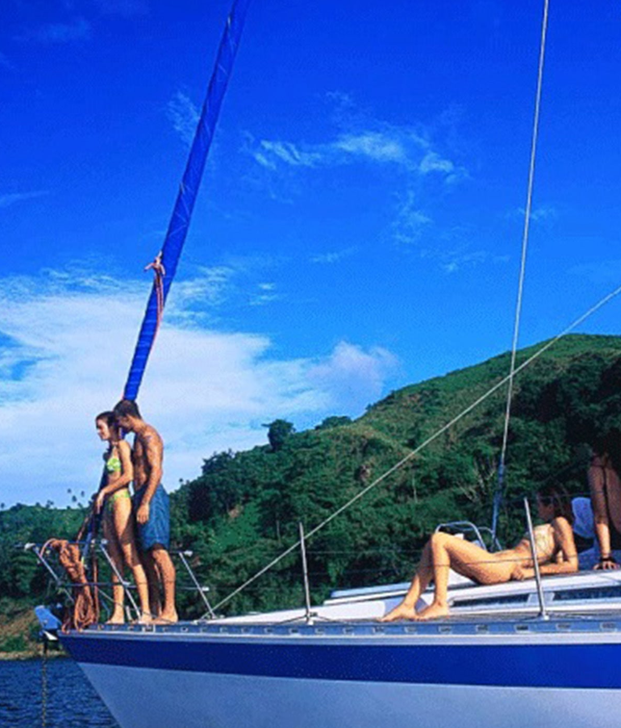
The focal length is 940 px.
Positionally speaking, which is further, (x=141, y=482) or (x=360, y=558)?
(x=360, y=558)

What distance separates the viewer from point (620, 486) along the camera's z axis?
865cm

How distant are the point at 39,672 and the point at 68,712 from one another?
20097mm

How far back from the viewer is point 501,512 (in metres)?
36.2

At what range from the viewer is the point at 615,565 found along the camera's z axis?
8202 mm

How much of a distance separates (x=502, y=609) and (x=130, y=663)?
340 centimetres

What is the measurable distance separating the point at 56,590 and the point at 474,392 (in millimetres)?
69551

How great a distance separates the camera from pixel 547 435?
4580 cm

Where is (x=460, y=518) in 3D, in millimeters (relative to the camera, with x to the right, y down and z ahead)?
(6606, 6812, 42025)

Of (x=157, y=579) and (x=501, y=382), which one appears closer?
(x=501, y=382)

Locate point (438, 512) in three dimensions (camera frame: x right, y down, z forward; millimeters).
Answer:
(5995, 6944, 44465)

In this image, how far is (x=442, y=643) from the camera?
6389 millimetres

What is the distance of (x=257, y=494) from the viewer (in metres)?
64.4

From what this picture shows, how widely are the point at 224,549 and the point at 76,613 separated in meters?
44.4

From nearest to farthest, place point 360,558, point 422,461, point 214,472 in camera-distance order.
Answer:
point 360,558 → point 422,461 → point 214,472

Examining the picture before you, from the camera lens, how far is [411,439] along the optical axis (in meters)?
65.3

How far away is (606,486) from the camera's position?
8645 millimetres

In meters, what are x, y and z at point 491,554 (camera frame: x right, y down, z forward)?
(1.53, 1.61, 8.05)

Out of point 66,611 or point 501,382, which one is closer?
point 501,382

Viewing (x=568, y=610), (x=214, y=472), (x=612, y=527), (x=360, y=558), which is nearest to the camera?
(x=568, y=610)

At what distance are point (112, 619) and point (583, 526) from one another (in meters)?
4.74

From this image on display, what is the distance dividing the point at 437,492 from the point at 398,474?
4.33 metres

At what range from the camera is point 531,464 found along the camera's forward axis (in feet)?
143
